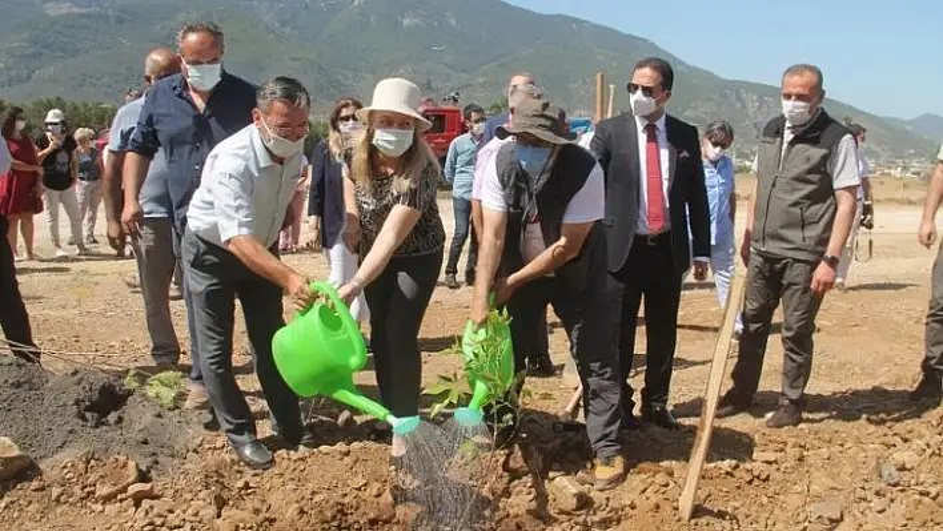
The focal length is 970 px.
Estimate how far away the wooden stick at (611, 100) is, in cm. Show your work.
Endpoints: (612, 83), (609, 117)
Physical span ≈ 26.3 cm
Span in pixels = √((612 − 609)² + (117 − 83)²) = 34 px
Depth = focal length × physical span ÷ span in pixels = 970 × 26.3 ÷ 34 = 750.3 cm
